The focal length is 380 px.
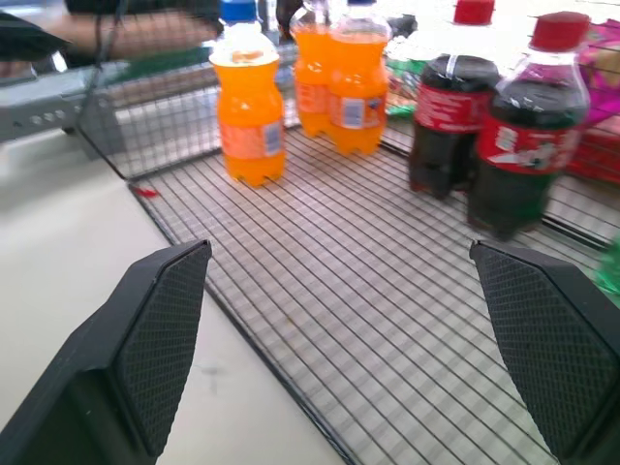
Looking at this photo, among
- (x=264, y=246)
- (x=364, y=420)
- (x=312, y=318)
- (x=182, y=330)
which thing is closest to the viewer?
(x=182, y=330)

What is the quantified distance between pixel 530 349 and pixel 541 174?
234mm

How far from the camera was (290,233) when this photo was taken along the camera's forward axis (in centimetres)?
33.3

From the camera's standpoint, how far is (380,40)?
365 mm

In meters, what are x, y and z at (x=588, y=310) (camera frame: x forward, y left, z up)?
(0.065, -0.049, -0.014)

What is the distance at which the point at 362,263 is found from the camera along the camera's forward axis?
0.986 feet

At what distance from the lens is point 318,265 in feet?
0.986

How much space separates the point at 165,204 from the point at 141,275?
1.057 feet

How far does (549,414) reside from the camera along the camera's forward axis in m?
0.071

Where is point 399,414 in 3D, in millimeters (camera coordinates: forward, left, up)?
(207, -51, -99)

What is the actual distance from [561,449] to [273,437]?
0.527 feet

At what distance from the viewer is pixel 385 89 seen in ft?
1.290

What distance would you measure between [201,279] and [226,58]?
272 millimetres

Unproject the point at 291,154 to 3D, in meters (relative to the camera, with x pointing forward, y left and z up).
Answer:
(0.445, 0.017, 0.090)

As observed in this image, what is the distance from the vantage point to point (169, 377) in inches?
2.86

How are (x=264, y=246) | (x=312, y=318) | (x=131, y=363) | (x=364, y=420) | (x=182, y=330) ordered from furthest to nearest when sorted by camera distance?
1. (x=264, y=246)
2. (x=312, y=318)
3. (x=364, y=420)
4. (x=182, y=330)
5. (x=131, y=363)

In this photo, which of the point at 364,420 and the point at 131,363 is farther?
the point at 364,420

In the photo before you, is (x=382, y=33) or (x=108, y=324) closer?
(x=108, y=324)

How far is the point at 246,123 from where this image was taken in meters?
0.342

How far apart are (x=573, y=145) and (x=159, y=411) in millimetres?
294

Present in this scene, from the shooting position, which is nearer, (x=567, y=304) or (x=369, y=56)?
(x=567, y=304)

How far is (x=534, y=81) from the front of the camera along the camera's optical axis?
9.64 inches

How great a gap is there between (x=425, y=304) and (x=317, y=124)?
0.252 m
